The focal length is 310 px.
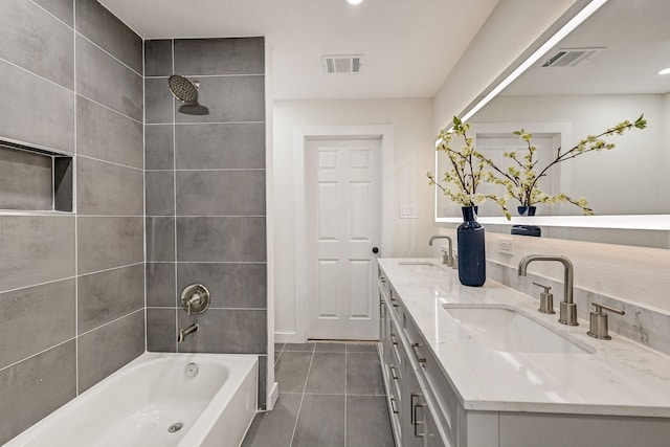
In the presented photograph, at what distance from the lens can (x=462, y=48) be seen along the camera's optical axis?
2.16 m

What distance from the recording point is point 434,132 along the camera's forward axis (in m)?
2.97

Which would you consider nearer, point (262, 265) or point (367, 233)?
point (262, 265)

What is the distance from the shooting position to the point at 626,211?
37.4 inches

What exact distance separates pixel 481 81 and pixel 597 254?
1.28 metres

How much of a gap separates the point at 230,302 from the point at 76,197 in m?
1.02

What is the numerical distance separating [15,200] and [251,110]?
4.14ft

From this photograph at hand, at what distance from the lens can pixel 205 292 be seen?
206 centimetres

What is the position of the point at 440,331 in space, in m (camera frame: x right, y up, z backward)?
(0.34, -0.35, -1.02)

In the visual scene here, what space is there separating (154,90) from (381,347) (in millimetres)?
2499

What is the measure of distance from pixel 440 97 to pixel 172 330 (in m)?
2.83

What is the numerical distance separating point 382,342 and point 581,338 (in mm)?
1620

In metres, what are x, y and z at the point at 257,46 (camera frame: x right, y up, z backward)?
(-0.51, 1.16, -2.04)

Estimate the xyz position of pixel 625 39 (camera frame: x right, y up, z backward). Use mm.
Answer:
(865, 549, -927)

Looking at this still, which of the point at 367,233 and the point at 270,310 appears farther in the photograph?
the point at 367,233

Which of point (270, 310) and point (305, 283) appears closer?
point (270, 310)

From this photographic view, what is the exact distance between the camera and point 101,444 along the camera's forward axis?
1.53 meters

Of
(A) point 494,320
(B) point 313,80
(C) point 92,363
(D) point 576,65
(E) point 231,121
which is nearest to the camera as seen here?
(D) point 576,65

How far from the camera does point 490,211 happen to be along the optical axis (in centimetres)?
185

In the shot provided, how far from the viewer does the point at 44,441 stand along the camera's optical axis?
129 cm

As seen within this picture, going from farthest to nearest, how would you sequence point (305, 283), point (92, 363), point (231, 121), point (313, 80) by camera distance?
point (305, 283) → point (313, 80) → point (231, 121) → point (92, 363)

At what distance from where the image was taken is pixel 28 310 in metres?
1.30

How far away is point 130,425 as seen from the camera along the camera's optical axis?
5.54 ft
